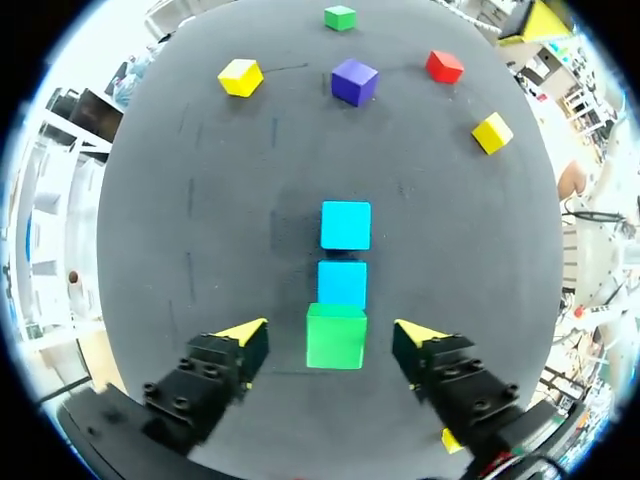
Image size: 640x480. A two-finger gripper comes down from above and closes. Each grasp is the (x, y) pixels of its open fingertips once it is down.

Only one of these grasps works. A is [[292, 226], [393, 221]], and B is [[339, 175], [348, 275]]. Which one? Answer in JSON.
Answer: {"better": "A", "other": "blocked"}

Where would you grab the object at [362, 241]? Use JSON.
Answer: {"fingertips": [[309, 228], [378, 230]]}

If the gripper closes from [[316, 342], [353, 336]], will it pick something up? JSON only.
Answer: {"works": false, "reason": "too_narrow"}

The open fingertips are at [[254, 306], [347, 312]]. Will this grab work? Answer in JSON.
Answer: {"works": false, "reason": "finger_hits_object"}

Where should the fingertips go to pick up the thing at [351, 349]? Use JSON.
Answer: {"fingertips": [[293, 302], [380, 308]]}

